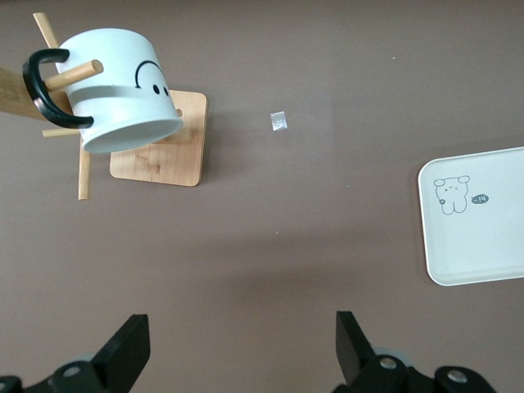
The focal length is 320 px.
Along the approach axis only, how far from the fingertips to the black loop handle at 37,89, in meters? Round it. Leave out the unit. 0.07
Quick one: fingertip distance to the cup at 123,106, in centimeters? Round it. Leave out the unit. 20
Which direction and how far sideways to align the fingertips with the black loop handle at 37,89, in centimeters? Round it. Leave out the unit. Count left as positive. 15
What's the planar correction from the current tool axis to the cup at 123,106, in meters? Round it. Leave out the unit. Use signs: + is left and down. (0.10, -0.13)
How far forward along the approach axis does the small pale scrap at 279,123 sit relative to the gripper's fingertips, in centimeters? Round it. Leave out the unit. 39
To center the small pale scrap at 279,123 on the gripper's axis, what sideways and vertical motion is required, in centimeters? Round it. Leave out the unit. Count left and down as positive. (-4, -16)
